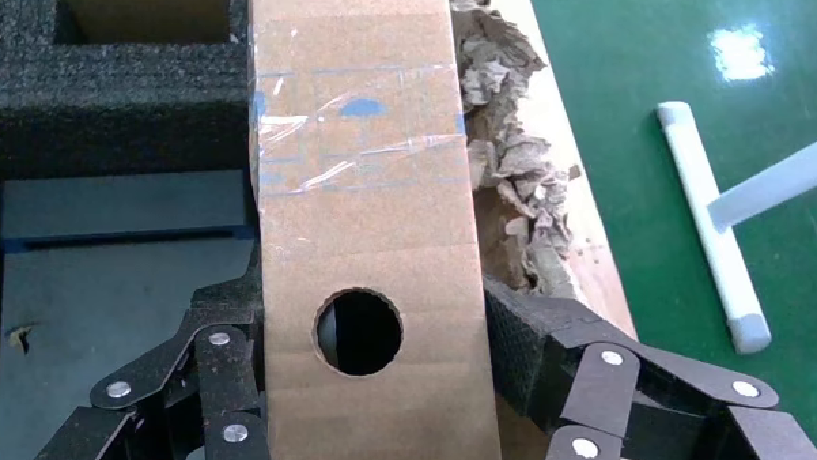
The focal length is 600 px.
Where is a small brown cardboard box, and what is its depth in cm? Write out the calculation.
Location: (385, 436)
Edge pixels: (262, 270), (476, 246)
Size in pixels = √((476 - 262)² + (270 - 246)²) = 215 px
Actual size ≈ 4.7 cm
Distance from the camera = focal length × actual size / size in pixels = 600 × 4.7 / 215 = 13.1 cm
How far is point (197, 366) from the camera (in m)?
0.117
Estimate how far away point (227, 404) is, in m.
0.097
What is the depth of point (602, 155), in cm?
99.8
